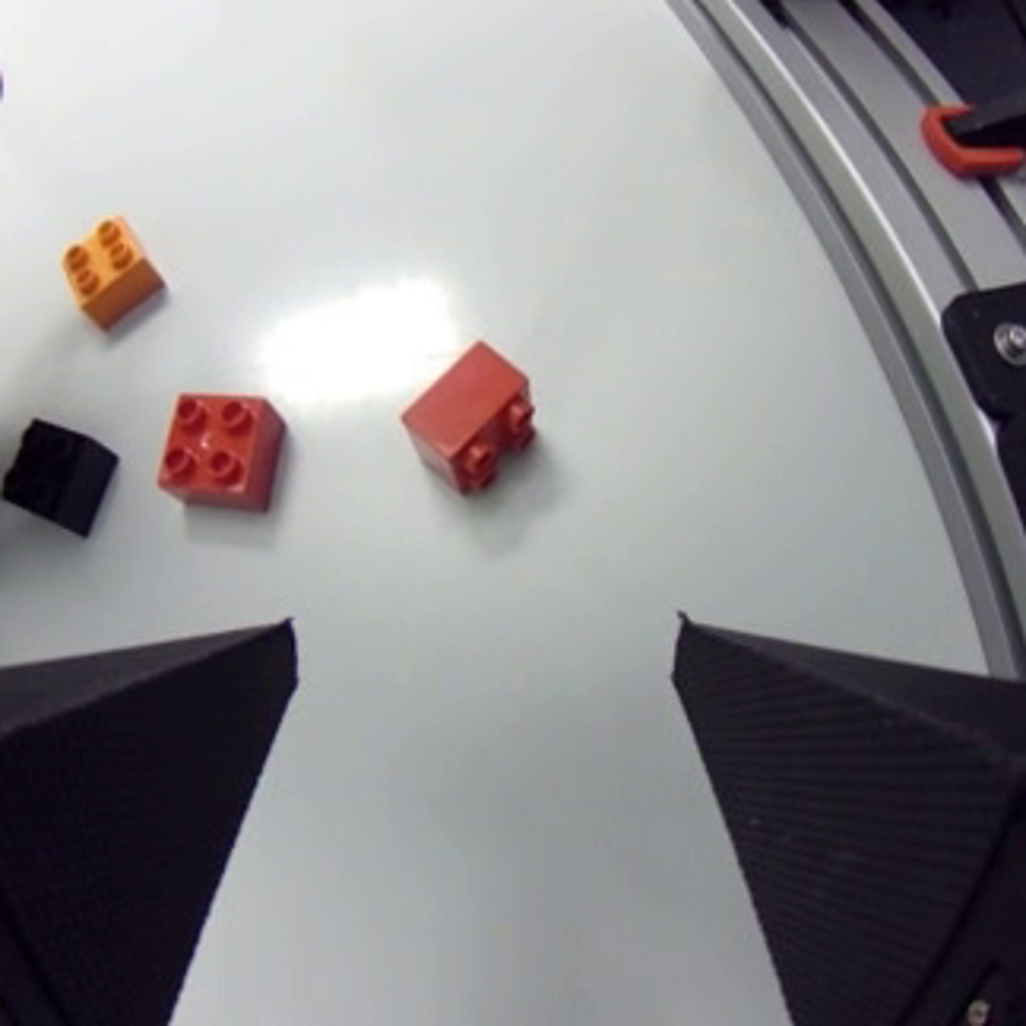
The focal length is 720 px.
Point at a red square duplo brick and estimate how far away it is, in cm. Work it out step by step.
Location: (467, 416)
Edge pixels: (429, 464), (521, 372)
Size in pixels = √((521 − 429)² + (464 − 372)²) = 130 px
Real size ≈ 3.5 cm
Depth = focal length × real size / size in pixels = 720 × 3.5 / 130 = 19.4 cm
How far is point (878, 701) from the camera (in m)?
0.061
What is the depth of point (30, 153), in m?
0.303
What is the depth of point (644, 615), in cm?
19.7
